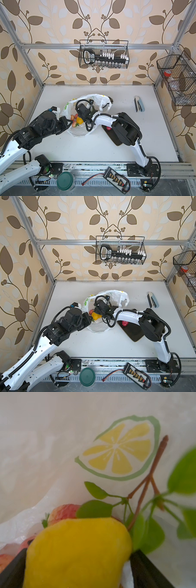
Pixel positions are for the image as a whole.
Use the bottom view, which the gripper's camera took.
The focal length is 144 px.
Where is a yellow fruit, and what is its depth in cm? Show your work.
Position in the image: (77, 560)
Edge pixels: (25, 561), (126, 561)
Apparent size = 126 - 25 = 101 px
Actual size: about 5.3 cm
Distance = focal length * actual size / apparent size = 144 * 5.3 / 101 = 7.6 cm
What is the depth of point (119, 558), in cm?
7.6
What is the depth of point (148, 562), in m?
0.079
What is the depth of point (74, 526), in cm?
8.0
